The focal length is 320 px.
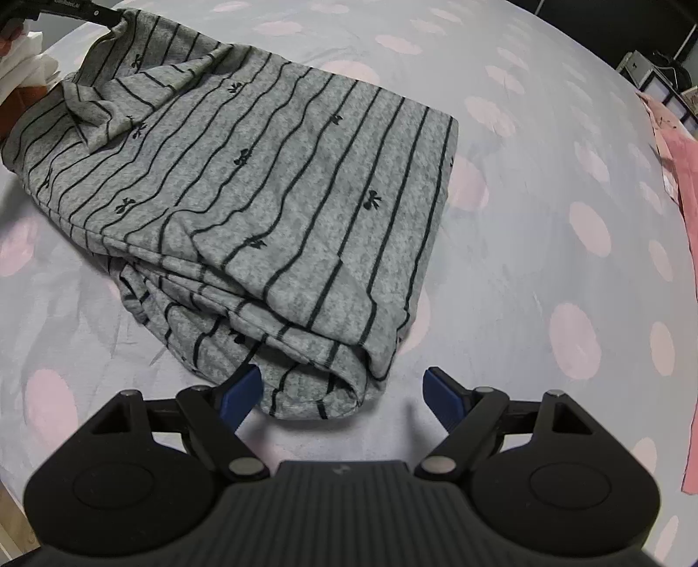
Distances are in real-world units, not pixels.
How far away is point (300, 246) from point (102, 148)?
23.8 centimetres

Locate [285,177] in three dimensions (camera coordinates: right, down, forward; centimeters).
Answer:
(-4.5, -8.5, 22.6)

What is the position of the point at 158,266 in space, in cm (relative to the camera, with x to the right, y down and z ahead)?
(-11.2, -1.6, 16.9)

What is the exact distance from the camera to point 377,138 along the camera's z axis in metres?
0.257

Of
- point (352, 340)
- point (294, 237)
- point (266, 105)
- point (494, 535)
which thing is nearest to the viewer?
point (494, 535)

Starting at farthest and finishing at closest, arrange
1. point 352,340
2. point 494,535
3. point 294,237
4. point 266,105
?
1. point 266,105
2. point 294,237
3. point 352,340
4. point 494,535

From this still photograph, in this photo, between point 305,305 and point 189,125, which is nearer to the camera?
point 305,305

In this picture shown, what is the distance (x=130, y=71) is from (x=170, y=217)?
0.285m

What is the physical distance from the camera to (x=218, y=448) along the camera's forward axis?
6.2cm

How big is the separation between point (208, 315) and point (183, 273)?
0.029 m

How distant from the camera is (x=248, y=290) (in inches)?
6.35

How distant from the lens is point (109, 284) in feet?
0.690

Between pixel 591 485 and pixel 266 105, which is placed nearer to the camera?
pixel 591 485

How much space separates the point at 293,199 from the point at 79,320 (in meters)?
0.202

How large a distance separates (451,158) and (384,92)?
10.5cm

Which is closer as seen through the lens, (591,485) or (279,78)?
(591,485)

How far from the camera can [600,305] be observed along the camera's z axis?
266mm

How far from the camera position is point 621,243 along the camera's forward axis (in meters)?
0.308

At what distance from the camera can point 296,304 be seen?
16.0 centimetres

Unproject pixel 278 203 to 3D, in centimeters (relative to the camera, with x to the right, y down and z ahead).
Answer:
(-4.8, -6.2, 21.6)

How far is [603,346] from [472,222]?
189 mm

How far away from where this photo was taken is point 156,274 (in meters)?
0.174

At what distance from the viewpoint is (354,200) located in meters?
0.229
